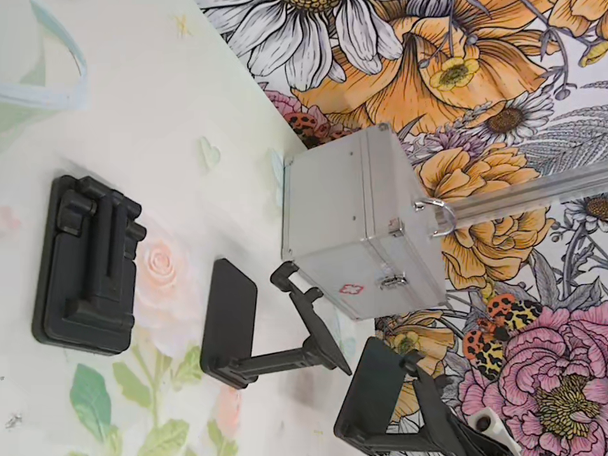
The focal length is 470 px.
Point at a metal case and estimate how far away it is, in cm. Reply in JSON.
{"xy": [364, 232], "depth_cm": 57.7}
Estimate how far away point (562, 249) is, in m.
0.865
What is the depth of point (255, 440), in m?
0.495
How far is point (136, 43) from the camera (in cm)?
44.6
